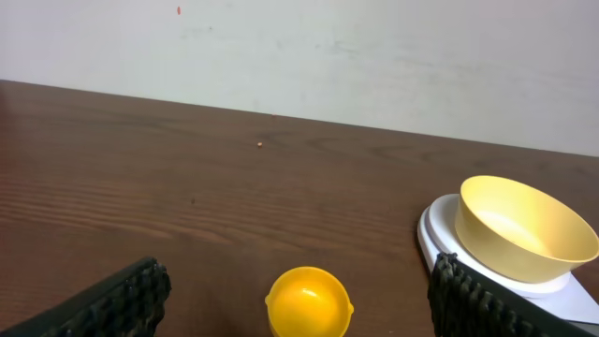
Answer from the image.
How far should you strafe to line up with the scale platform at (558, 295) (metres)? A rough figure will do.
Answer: Right by 0.24 m
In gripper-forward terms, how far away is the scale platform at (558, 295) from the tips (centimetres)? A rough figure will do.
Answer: 13 cm
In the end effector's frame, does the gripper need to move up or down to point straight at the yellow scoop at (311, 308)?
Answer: Down
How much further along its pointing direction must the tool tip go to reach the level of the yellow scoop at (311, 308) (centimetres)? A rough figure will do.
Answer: 11 cm
